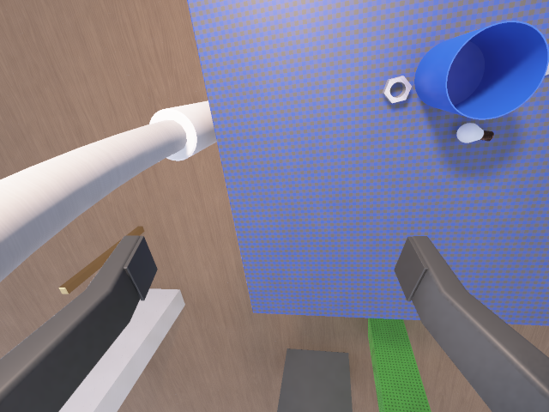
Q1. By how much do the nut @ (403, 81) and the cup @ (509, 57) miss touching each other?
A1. 0.8 centimetres

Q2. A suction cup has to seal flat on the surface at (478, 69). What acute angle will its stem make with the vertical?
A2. 0 deg

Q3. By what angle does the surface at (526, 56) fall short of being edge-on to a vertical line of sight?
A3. 0 deg

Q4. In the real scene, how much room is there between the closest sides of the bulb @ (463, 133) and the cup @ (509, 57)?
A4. 2.8 centimetres

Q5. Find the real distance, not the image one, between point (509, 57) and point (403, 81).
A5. 11.3 centimetres

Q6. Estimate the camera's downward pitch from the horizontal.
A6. 63 deg

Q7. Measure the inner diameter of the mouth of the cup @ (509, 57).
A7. 8.7 centimetres

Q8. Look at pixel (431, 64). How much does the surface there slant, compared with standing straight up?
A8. 0 deg

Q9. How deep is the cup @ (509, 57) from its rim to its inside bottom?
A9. 11.8 centimetres

